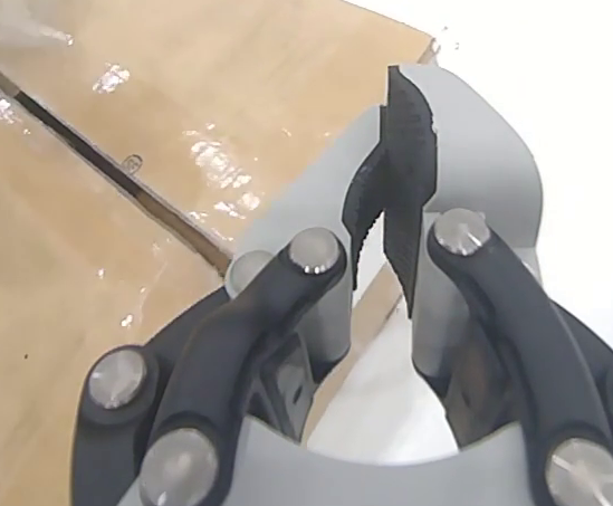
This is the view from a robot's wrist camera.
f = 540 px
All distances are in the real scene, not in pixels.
Query: Estimate the distance that separates point (496, 323) and point (202, 74). Roughly is fine.
Result: Approx. 206 mm
Query: Please identify which of point (202, 74) and point (306, 343) is nearest the camera.
Result: Point (306, 343)
Query: Camera-to-point (328, 342) range? Roughly is fine.
Result: Approx. 91 mm
Query: Give me the range from the camera to point (84, 289). Roughly is fine.
Result: Approx. 230 mm
Query: distance camera point (496, 323)
Roughly is fine.
Result: Approx. 74 mm
Query: Need depth of point (506, 467) from the camera. Roughly is fine.
Result: Approx. 66 mm
Query: Check whether the distance from the camera to point (551, 353) exceeds 35 mm. Answer yes or no.
Result: Yes
